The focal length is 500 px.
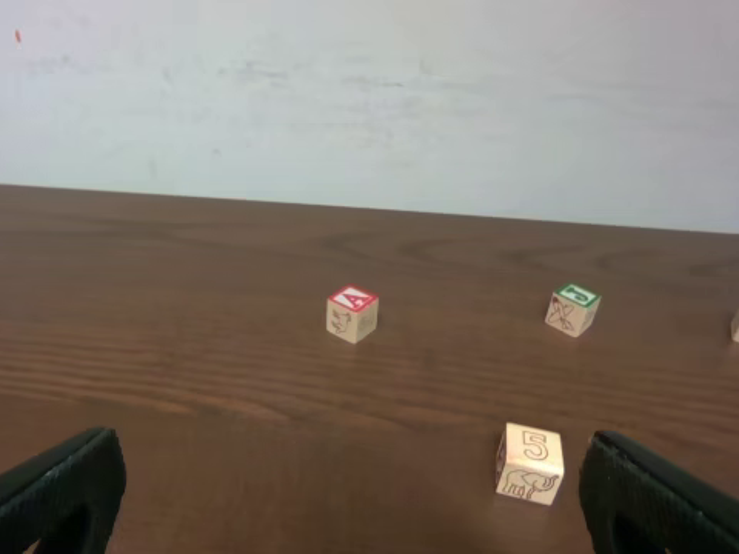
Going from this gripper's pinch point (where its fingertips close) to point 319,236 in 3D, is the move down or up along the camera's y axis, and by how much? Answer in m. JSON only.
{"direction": "up", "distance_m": 0.078}

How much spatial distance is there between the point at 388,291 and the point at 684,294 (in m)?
0.29

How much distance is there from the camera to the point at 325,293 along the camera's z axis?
0.45 m

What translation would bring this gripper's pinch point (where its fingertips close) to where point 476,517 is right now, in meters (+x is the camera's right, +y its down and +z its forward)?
(0.062, 0.096, 0.175)

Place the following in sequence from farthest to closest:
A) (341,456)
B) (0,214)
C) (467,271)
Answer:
(0,214) → (467,271) → (341,456)

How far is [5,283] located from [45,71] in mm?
297

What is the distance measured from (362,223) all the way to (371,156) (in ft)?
0.33

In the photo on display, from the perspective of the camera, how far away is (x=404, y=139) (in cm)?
61.3

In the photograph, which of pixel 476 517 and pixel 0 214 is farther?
pixel 0 214

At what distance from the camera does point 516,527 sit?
0.27 m

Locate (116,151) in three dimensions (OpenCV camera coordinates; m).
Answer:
(-0.319, -0.158, 0.615)

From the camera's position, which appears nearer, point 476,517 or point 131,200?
point 476,517

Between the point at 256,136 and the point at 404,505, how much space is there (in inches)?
18.78

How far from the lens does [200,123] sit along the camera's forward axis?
602 millimetres

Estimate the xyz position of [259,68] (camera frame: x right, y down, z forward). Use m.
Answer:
(-0.128, -0.242, 0.575)

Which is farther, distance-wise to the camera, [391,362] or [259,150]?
[259,150]

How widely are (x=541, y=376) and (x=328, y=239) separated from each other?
26.6cm

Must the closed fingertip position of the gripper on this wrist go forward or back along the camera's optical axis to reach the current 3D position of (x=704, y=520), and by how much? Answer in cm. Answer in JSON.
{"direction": "back", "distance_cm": 3.0}

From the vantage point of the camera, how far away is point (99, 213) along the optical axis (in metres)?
0.56

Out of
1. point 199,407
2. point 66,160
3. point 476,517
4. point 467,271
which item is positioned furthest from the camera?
point 66,160

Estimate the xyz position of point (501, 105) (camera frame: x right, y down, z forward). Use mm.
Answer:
(155, -202, 595)

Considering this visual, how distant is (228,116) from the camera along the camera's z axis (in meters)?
0.60

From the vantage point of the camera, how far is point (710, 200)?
25.27 inches

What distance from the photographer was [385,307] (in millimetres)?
438

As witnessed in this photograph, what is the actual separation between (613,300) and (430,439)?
0.852ft

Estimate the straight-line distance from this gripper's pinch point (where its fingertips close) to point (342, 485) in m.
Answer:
0.20

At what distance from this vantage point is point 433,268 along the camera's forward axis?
0.50m
